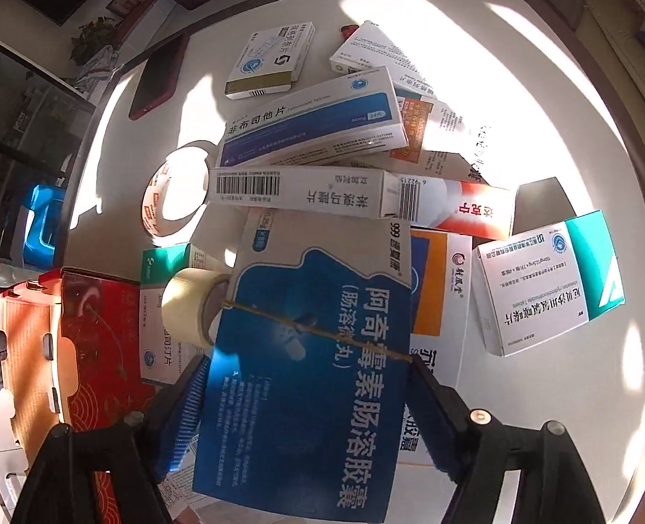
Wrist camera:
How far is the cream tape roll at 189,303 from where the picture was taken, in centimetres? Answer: About 12.3 cm from the camera.
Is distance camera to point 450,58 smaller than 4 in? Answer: no
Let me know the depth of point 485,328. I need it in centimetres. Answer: 14.7 cm.
